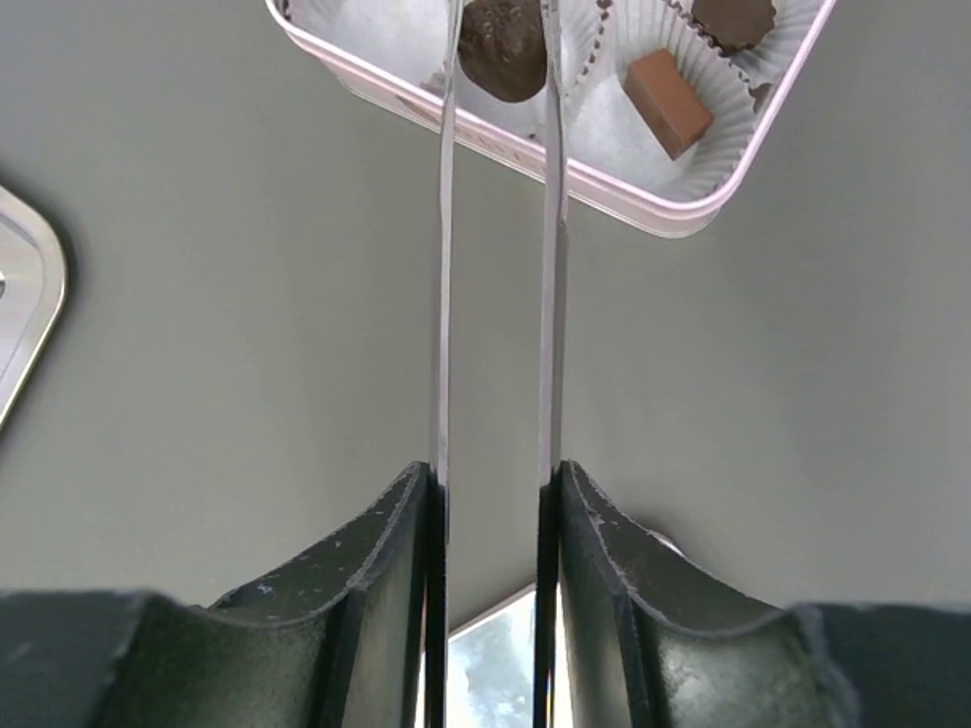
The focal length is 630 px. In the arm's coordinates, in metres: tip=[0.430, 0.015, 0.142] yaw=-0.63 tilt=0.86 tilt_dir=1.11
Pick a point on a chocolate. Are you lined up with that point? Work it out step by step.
Chocolate: pixel (663, 96)
Going straight down, the gripper lands at: (552, 428)
Error right in the image ≈ 0.042 m
Error up in the image ≈ 0.125 m
Image right, in the arm's axes = (cos(yaw), sin(yaw)) = (cos(-0.63), sin(-0.63)) = (0.808, -0.589)
Image up, in the arm's axes = (-sin(yaw), cos(yaw)) = (0.589, 0.808)
Move = error right × image right + error up × image up = 0.042 × (0.808, -0.589) + 0.125 × (0.589, 0.808) = (0.108, 0.076) m
Target = tip + move = (0.430, 0.015) + (0.108, 0.076) = (0.538, 0.091) m
Length of the move = √(0.108² + 0.076²) = 0.132 m
Lined up (within 0.02 m)? 0.132 ≥ 0.02, so no
